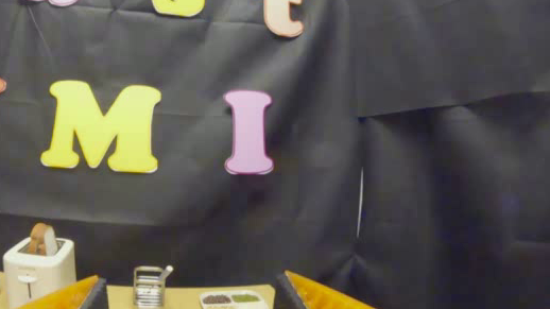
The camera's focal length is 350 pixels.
3D dist point (x=338, y=203) to point (x=269, y=67) ... 55.2 centimeters.
spatial distance point (x=465, y=224) to point (x=278, y=135) ... 64.5 centimeters.
point (x=406, y=230)–point (x=40, y=81) distance ... 122.3 centimeters.
camera range to point (x=269, y=67) ... 111.4 centimeters.
